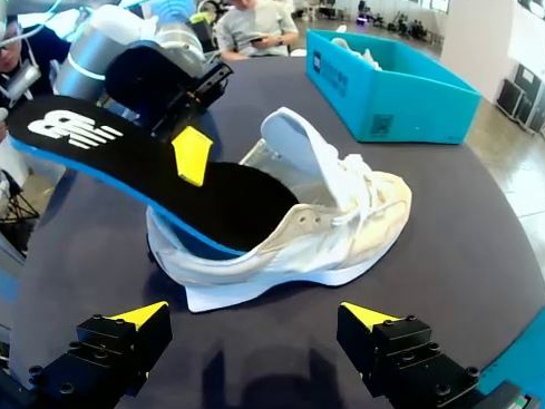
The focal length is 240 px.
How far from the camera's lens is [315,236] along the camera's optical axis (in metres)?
0.180

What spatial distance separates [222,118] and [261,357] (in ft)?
1.407

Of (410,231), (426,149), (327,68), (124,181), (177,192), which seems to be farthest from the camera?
(327,68)

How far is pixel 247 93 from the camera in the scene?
0.531 meters

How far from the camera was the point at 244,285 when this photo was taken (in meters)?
0.207

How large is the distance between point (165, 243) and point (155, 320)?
0.286 feet

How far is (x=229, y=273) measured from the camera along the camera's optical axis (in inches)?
6.67

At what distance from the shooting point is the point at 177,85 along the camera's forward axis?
0.191 m

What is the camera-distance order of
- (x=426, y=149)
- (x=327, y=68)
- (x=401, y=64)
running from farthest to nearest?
(x=401, y=64)
(x=327, y=68)
(x=426, y=149)

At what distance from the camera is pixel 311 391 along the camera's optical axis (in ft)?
0.542

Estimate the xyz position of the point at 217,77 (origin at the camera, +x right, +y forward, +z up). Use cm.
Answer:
(-4.8, 18.9, 11.8)

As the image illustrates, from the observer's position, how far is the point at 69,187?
35.5cm

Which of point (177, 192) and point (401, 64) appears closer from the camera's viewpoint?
point (177, 192)

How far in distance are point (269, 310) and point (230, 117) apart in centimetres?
38.1

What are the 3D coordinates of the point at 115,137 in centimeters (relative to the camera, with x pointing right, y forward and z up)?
(-9.4, 11.5, 4.3)

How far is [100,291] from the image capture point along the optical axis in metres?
0.225

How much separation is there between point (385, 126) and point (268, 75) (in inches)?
15.88

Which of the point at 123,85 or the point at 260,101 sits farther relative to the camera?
the point at 260,101

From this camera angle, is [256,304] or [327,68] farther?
[327,68]

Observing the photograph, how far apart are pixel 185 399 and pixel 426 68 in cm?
79.0

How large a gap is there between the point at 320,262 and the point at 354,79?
1.042 ft

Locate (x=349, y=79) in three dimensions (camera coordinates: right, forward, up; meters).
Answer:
(0.140, 0.364, 0.225)

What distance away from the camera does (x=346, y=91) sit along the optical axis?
0.391 meters
